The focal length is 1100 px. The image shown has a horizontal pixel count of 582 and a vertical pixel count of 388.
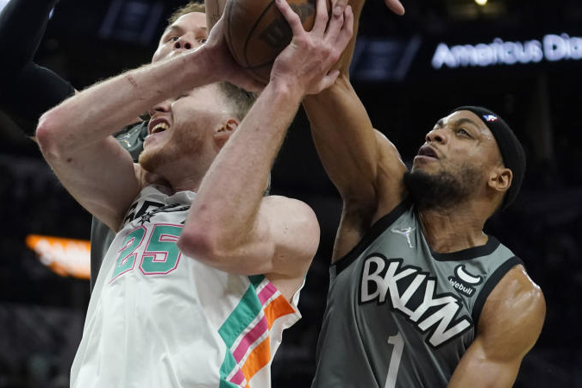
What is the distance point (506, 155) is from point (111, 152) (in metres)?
1.74

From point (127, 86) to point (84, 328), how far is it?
64cm

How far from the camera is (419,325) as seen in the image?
3.72 meters

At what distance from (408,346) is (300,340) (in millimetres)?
12903

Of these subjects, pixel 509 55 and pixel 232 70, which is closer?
pixel 232 70

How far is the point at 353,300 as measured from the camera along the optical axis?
381 centimetres

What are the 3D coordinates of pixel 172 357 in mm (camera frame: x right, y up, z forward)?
(-282, -387, 2602)

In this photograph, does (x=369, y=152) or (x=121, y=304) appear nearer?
(x=121, y=304)

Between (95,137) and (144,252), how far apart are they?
1.04 feet

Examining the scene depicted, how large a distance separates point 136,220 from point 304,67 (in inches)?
25.5

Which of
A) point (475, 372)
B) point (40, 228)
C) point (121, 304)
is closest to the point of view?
point (121, 304)

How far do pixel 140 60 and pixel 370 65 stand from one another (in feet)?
13.1

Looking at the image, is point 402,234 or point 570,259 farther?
point 570,259

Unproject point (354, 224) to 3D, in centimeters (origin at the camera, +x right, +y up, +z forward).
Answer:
(23, -11, 401)

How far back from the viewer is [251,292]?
2.79m

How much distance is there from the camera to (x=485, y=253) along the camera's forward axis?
3.95 metres

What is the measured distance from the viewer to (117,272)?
280cm

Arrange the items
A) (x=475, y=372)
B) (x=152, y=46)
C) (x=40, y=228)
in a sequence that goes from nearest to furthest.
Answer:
(x=475, y=372), (x=40, y=228), (x=152, y=46)

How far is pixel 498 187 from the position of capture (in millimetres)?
4121

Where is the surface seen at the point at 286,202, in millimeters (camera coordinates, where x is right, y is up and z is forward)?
(-11, -21, 2876)

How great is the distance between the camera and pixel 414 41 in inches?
753

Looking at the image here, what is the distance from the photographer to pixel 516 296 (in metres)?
3.86

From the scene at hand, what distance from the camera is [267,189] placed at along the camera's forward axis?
2838 millimetres
